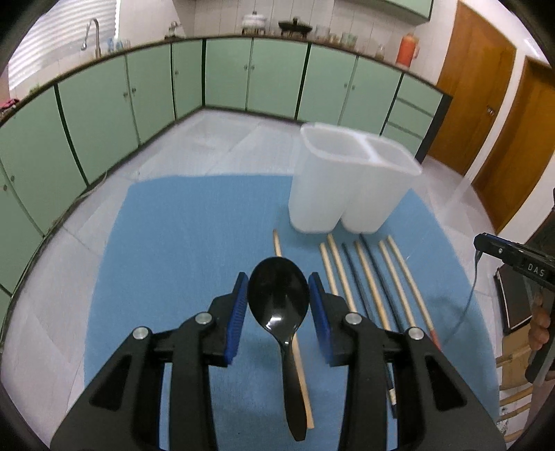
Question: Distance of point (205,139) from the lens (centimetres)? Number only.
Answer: 140.0

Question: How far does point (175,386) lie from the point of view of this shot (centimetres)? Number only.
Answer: 4.2

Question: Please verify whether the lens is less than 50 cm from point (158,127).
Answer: No

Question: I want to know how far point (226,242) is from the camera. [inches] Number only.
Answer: 10.2

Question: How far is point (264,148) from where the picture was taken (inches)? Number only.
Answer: 54.4

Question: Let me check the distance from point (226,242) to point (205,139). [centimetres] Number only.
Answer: 139.9

